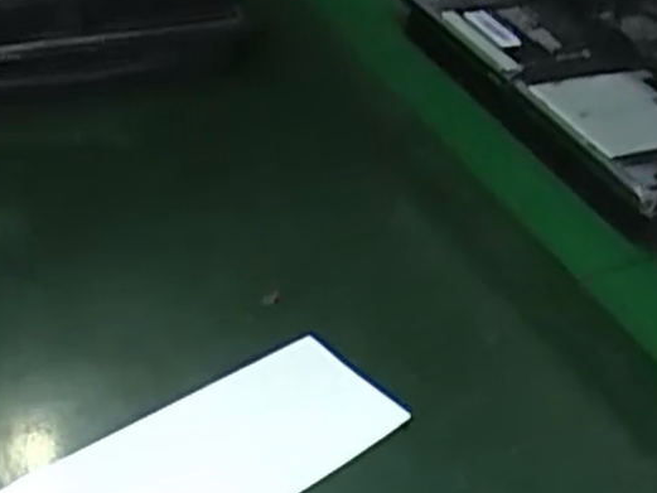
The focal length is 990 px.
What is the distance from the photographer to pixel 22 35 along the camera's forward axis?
1.651 ft

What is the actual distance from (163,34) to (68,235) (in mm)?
120

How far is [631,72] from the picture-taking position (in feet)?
1.839

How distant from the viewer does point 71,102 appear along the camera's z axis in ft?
1.723

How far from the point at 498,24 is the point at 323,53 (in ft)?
0.389

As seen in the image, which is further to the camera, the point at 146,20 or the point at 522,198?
the point at 146,20

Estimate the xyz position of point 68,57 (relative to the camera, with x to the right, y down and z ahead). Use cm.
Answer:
(-13.3, -9.7, 51.7)

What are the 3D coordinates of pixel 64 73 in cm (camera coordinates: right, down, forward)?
(-13.4, -8.8, 51.6)

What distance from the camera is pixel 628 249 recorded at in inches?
18.12

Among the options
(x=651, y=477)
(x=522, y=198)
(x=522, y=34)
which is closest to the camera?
(x=651, y=477)

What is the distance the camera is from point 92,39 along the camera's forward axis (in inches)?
20.44

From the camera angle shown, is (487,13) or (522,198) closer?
(522,198)

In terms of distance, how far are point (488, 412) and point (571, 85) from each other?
25.2 cm

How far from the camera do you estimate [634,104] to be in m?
0.526

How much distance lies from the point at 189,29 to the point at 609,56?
23.9cm

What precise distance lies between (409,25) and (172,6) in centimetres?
16.1

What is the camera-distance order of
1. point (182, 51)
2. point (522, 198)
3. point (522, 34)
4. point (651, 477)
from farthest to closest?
point (522, 34) > point (182, 51) > point (522, 198) > point (651, 477)

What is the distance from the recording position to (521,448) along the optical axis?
1.093 feet

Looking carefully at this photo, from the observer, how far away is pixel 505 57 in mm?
567

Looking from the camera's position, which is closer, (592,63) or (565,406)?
(565,406)

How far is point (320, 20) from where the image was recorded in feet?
1.819

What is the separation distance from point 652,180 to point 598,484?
19.2 cm

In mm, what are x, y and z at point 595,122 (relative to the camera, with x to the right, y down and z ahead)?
(140, -65, 514)
